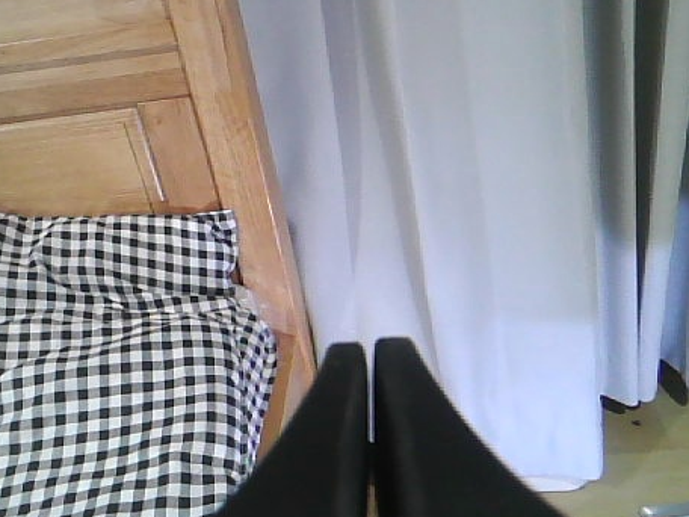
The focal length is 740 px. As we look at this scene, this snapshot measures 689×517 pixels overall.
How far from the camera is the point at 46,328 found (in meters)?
0.815

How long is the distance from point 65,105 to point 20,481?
1.328ft

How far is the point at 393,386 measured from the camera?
10.1 cm

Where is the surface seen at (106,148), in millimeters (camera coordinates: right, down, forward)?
(-280, -129, 884)

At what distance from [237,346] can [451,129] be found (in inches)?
14.79

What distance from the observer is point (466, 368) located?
106.1 cm

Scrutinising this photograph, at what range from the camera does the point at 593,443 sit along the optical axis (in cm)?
114.7

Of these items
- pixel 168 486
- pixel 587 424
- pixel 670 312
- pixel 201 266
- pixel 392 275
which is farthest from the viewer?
pixel 670 312

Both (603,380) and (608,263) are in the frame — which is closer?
(608,263)

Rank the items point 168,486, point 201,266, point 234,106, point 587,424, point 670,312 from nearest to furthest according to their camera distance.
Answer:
1. point 168,486
2. point 234,106
3. point 201,266
4. point 587,424
5. point 670,312

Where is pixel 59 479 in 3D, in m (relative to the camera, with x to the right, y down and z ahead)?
(-0.255, 0.198, 0.701)

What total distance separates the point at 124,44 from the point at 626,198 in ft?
2.368

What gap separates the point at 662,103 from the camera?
100.6 cm

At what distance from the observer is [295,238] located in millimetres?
1025

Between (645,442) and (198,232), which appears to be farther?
(645,442)

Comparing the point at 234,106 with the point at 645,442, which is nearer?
the point at 234,106

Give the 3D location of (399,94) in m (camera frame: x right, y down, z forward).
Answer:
(0.066, -0.195, 0.876)

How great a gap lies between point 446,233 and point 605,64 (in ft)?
1.047

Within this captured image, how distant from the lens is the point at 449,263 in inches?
39.10

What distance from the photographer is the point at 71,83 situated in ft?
2.761

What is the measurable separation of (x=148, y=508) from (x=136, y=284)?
302mm

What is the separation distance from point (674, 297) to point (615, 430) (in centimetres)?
25.8

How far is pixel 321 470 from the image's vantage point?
82mm
